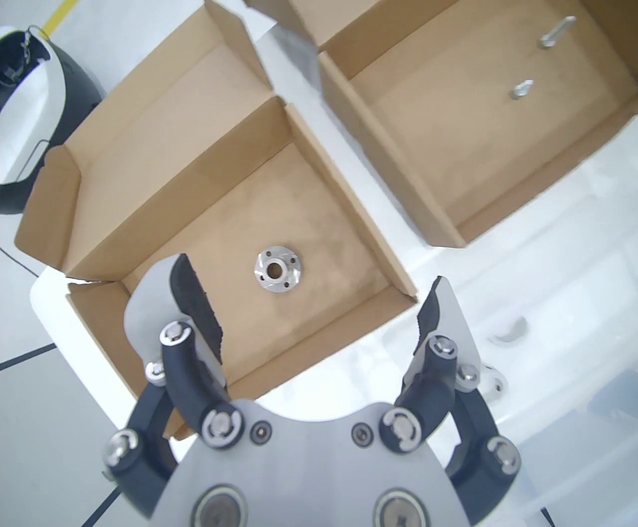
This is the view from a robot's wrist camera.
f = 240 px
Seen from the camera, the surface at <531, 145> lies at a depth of 9.5 inches.
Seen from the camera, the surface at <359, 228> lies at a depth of 10.1 inches.
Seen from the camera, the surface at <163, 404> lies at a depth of 3.0 inches.
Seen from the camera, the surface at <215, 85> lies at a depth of 9.9 inches.
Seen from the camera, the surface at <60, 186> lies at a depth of 12.1 inches.
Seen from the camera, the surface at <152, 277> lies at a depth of 3.4 inches.
